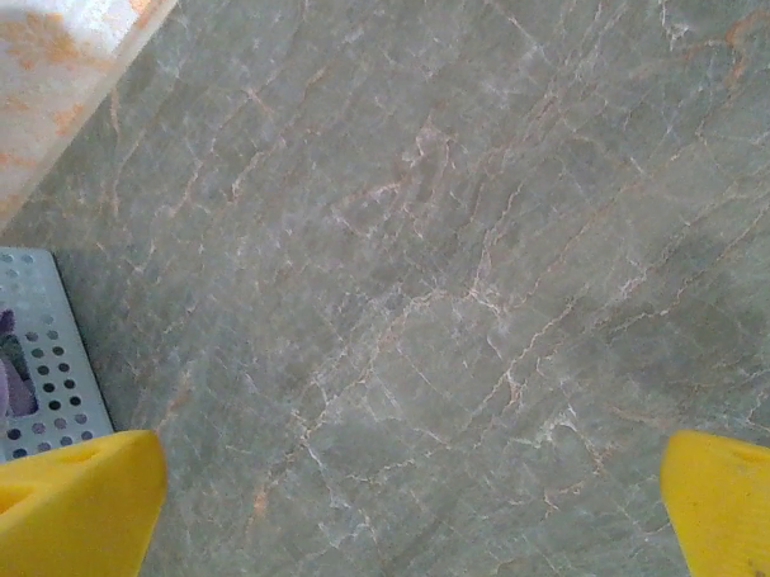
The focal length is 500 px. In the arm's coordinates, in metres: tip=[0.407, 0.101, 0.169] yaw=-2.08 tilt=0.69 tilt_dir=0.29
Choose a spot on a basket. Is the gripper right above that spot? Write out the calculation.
Basket: at (37, 350)
Where the gripper would land: (585, 347)
Gap right in the image ~ -0.403 m
Gap up in the image ~ -0.026 m
Image right, in the arm's axes = (cos(yaw), sin(yaw)) = (cos(-2.08), sin(-2.08)) = (-0.487, -0.873)
Image up, in the arm's axes = (-sin(yaw), cos(yaw)) = (0.873, -0.487)
Move = gap right * image right + gap up * image up = -0.403 * (-0.487, -0.873) + (-0.026) * (0.873, -0.487) = (0.174, 0.364) m
Goal = tip + move = (0.407, 0.101) + (0.174, 0.364) = (0.581, 0.465) m
Length of the move = sqrt(0.174**2 + 0.364**2) = 0.403 m
Lined up (within 0.02 m)? 0.403 >= 0.02, so no
